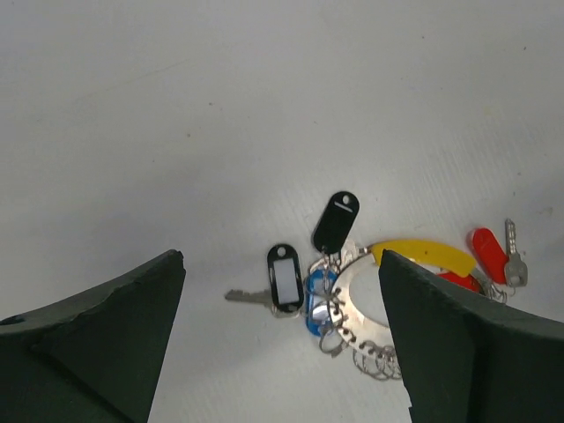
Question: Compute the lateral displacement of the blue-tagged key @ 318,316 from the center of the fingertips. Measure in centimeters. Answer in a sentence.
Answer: In the left-right direction, the blue-tagged key @ 318,316 is displaced from the claw by 2.5 cm right.

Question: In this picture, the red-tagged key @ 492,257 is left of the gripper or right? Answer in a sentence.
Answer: To center on the red-tagged key @ 492,257, the arm must translate right.

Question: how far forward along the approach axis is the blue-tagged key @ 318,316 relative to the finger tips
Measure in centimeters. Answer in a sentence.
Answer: The along-axis distance from the fingertips to the blue-tagged key @ 318,316 works out to 2.0 cm.

